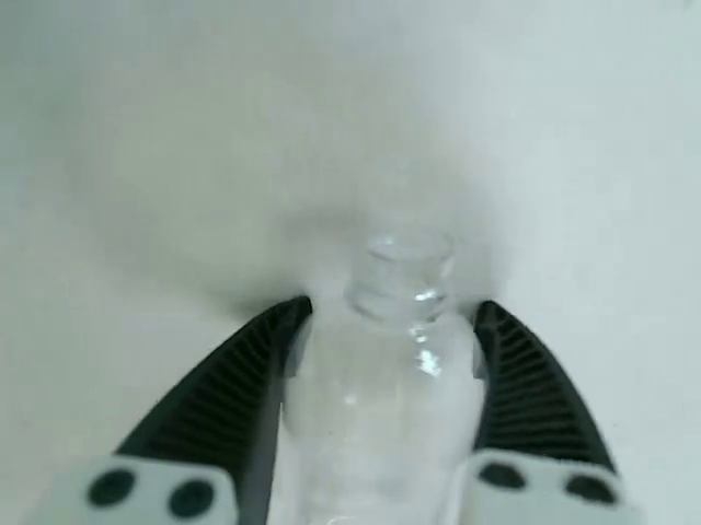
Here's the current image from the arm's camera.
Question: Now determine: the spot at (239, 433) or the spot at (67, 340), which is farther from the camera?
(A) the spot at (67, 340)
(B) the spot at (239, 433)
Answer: (A) the spot at (67, 340)

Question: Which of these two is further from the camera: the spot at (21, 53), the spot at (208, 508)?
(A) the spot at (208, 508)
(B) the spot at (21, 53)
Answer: (B) the spot at (21, 53)

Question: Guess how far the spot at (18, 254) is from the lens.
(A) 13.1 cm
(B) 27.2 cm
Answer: (A) 13.1 cm

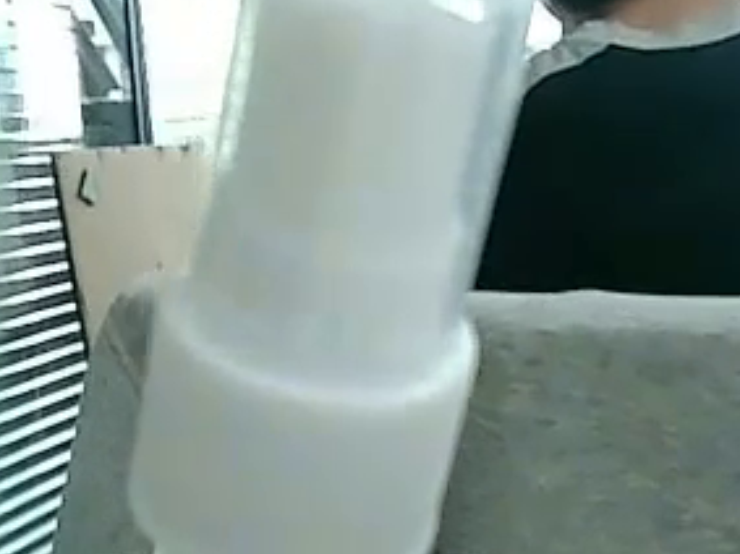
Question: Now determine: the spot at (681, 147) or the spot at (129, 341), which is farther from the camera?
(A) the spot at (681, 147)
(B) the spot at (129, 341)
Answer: (A) the spot at (681, 147)

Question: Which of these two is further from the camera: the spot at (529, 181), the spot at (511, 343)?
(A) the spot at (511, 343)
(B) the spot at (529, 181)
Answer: (B) the spot at (529, 181)

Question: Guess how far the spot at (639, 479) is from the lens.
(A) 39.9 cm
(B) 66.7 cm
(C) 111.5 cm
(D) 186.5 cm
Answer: (A) 39.9 cm

